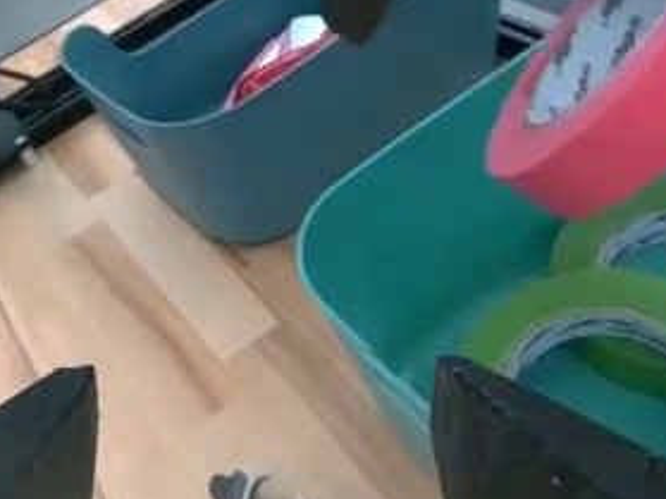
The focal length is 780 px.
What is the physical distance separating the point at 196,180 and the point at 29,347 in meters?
0.159

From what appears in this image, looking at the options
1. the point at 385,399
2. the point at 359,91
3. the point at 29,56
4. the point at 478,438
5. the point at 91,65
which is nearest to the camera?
the point at 478,438

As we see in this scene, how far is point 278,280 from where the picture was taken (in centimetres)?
47.3

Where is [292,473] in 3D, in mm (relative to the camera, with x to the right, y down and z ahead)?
(-21, 111, 383)

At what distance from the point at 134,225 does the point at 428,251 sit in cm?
23.5

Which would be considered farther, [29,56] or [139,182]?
[29,56]

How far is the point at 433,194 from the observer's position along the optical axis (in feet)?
1.242

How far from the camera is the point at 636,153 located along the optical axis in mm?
230

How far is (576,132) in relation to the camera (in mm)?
235

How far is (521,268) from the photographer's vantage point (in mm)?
437

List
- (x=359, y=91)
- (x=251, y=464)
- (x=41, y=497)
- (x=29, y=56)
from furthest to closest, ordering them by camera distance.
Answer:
1. (x=29, y=56)
2. (x=359, y=91)
3. (x=251, y=464)
4. (x=41, y=497)

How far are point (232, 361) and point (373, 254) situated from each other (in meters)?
0.120

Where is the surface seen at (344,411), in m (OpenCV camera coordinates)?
(0.004, 0.083, 0.401)

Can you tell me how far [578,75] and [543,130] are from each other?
24 mm

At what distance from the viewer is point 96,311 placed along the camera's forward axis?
485mm

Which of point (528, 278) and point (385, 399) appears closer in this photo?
point (385, 399)

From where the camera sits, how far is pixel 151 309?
0.477 m

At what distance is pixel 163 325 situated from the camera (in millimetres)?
466

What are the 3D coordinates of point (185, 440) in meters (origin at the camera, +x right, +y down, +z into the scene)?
(-0.080, 0.103, 0.407)

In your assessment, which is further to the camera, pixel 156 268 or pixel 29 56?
pixel 29 56

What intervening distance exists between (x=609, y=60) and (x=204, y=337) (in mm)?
275

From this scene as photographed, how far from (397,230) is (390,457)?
0.358 ft

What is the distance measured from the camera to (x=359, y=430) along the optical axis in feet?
1.288
